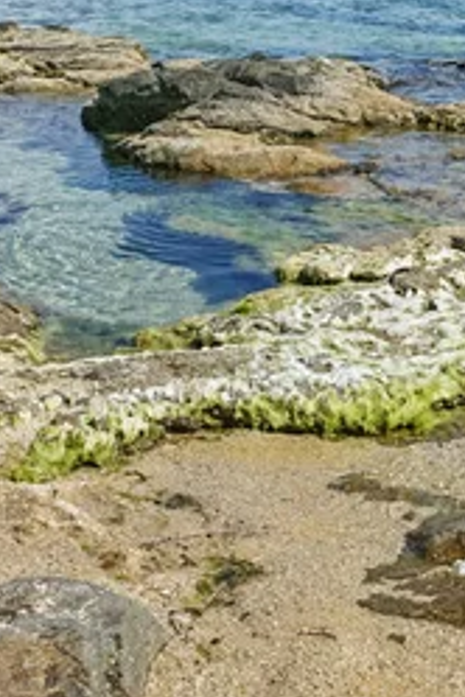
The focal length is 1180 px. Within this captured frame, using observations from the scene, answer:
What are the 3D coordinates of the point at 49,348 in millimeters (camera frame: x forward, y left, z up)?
(12256, 1901, -3)

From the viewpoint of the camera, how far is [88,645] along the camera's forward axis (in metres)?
5.99

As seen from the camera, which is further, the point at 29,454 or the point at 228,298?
the point at 228,298

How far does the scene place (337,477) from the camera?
9.00m

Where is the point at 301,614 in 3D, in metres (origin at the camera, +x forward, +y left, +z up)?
(6.87, -0.40, -1.56)

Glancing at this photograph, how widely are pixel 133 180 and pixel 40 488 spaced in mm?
11533

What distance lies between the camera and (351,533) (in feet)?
26.4

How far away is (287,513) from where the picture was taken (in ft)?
27.4

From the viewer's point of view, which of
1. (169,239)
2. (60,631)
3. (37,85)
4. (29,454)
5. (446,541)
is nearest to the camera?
(60,631)

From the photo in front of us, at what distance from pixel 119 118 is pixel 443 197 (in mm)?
7959

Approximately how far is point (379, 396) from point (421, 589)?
126 inches

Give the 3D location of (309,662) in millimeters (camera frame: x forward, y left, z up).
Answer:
(6350, -419, -1704)

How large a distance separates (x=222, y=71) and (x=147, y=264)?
9.77m

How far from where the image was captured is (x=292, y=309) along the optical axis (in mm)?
12566

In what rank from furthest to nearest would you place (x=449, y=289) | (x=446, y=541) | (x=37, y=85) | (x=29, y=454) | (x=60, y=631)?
(x=37, y=85)
(x=449, y=289)
(x=29, y=454)
(x=446, y=541)
(x=60, y=631)

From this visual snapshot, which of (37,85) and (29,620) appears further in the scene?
(37,85)

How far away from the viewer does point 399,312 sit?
41.3 ft

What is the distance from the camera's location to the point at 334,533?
26.3 feet

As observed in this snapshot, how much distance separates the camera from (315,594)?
711 centimetres

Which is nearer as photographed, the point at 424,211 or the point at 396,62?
the point at 424,211

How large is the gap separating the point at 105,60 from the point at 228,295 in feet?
53.2

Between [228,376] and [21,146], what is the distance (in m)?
12.8

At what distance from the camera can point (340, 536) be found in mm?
7981
